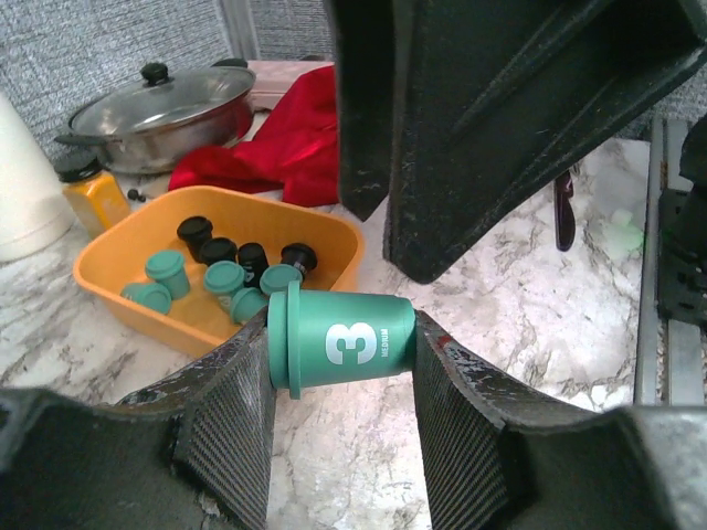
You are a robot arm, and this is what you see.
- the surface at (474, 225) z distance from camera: 110 millimetres
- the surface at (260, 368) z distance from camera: 104 millimetres
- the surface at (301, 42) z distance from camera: 847 millimetres
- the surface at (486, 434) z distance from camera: 65 millimetres
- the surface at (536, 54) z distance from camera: 92 millimetres
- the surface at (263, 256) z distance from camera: 401 millimetres
